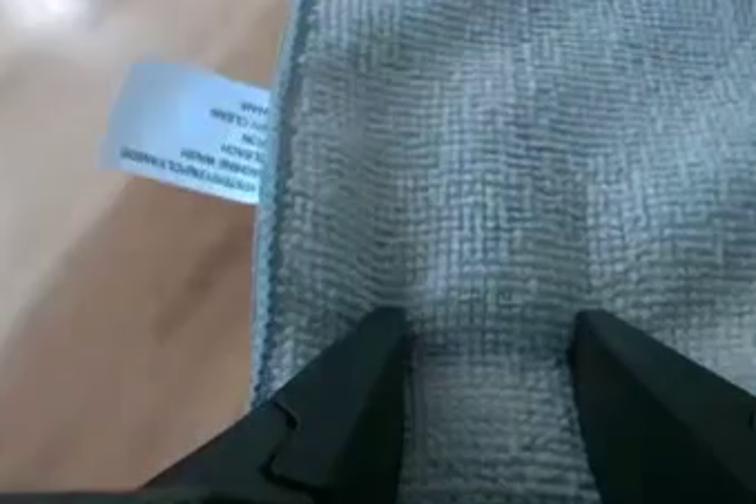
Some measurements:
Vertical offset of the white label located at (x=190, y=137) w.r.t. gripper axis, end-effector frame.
Nudge it 26mm up.
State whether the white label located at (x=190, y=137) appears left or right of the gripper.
Left, judging by the image.
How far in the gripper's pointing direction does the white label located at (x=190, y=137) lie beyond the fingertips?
28mm.
